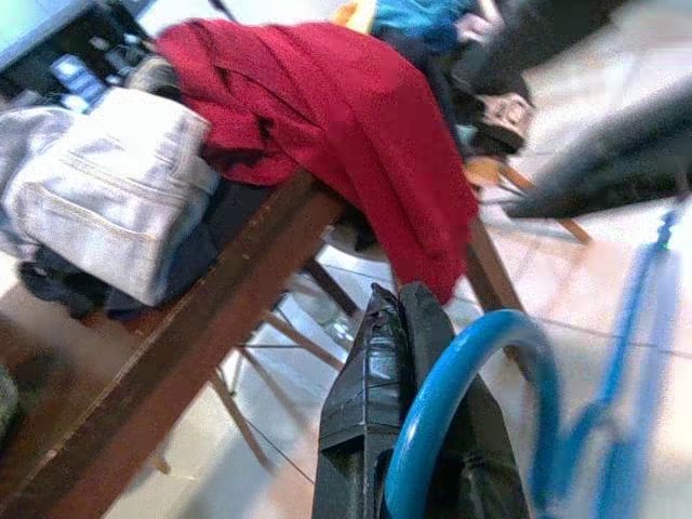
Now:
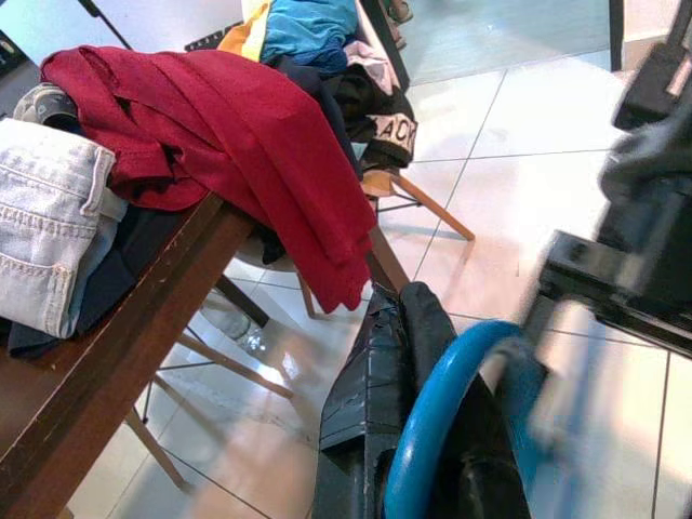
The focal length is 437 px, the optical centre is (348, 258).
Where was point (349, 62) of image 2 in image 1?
[463, 38]
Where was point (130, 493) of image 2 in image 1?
[215, 459]
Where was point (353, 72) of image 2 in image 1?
[465, 49]
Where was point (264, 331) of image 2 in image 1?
[351, 320]
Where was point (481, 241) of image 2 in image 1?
[599, 247]
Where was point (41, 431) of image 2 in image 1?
[122, 393]
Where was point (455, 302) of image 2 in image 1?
[559, 312]
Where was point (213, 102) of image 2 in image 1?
[311, 73]
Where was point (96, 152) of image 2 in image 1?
[189, 119]
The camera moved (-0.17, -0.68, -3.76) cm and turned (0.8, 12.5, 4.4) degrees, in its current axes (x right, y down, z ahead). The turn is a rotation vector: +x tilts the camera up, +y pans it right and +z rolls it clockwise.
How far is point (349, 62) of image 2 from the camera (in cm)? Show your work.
Same point in image 1: (463, 38)
Lens distortion: small
Corrected for the turn = (463, 38) rotated by (-0.8, -12.5, -4.4) degrees = (349, 47)
Parallax in y = 47 − 62 = -15 px
Pixels from centre = 47 − 258 = -211 px
Depth = (focal length × move down − pixels from centre × move ahead) / parallax = (437 × (-0.68) − (-211) × (-3.76)) / (-15) = (-297.16 − 793.36) / (-15) = -1090.52 / (-15) = 72.7 cm
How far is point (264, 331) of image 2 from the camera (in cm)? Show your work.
Same point in image 1: (351, 320)
Lens distortion: small
Corrected for the turn = (351, 320) rotated by (-0.8, -12.5, -4.4) degrees = (259, 331)
Parallax in x = 259 − 264 = -5 px, too small to triangulate
Estimated depth ≈ 115.0 cm
